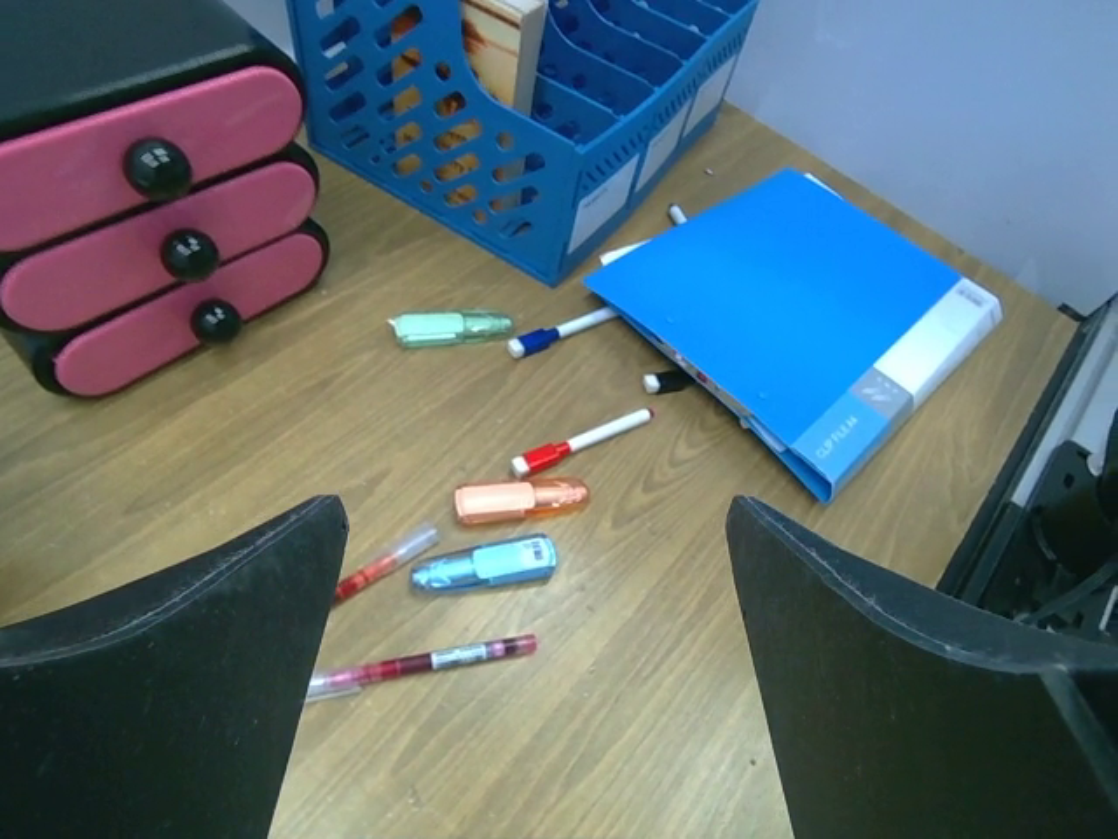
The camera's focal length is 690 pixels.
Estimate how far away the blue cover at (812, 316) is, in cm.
56.3
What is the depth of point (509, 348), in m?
0.50
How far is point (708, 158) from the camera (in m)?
0.68
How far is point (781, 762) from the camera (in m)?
0.12
